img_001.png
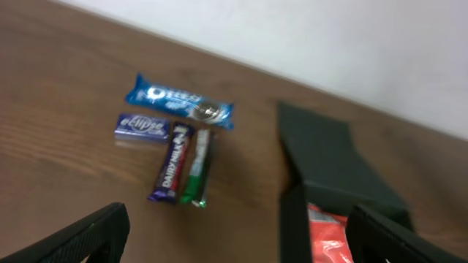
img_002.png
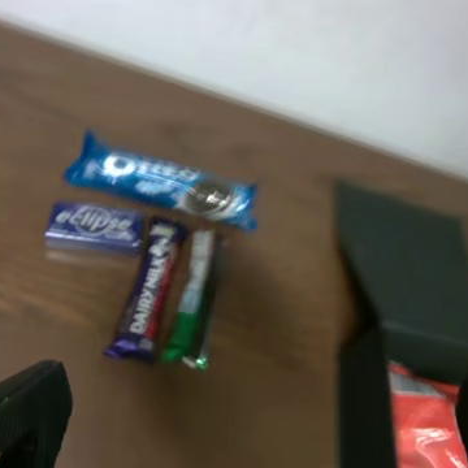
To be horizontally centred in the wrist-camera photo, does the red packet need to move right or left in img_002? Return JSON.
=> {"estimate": "left"}
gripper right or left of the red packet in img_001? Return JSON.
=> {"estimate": "left"}
